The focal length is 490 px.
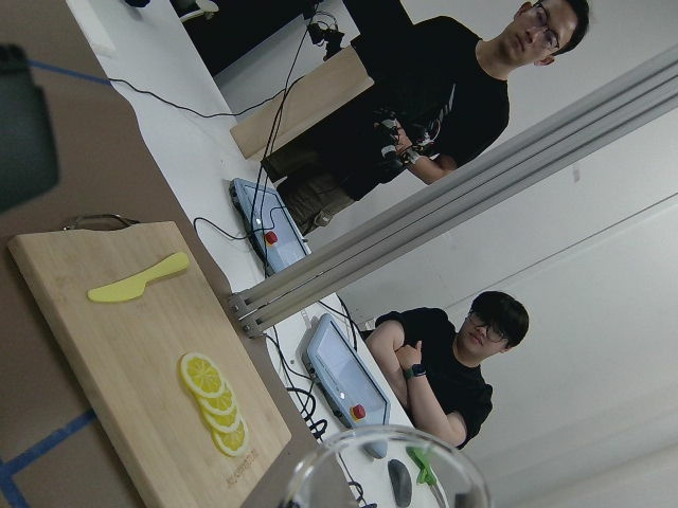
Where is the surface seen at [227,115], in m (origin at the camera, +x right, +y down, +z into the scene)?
(-0.316, -0.382, 1.369)

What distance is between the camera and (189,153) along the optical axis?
1.053m

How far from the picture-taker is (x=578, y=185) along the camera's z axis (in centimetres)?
233.0

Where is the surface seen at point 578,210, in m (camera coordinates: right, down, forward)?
(1.142, -0.203, 2.345)

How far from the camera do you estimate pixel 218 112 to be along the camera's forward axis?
1.323m

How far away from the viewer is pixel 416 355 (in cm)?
158.4

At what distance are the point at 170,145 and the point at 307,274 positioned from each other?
1.714 feet

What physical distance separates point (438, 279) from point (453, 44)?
4.163 feet

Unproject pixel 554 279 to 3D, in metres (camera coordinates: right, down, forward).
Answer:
(1.057, 0.136, 2.418)

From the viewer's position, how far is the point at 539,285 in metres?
2.437

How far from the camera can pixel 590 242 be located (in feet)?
7.727

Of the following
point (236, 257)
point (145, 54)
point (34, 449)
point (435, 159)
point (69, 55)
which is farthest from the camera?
point (435, 159)

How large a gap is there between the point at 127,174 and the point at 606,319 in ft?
7.848

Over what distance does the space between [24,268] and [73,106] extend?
0.929 ft

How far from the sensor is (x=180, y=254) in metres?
0.616

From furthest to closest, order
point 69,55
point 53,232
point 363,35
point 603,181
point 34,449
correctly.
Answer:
1. point 603,181
2. point 363,35
3. point 69,55
4. point 53,232
5. point 34,449

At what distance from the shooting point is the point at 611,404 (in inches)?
96.14

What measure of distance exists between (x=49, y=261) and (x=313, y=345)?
0.661 m

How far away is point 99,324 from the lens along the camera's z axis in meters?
0.460

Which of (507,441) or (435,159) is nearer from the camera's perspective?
(435,159)

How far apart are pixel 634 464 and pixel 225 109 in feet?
7.405

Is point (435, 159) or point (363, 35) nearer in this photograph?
point (363, 35)

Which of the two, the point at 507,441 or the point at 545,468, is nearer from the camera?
the point at 545,468
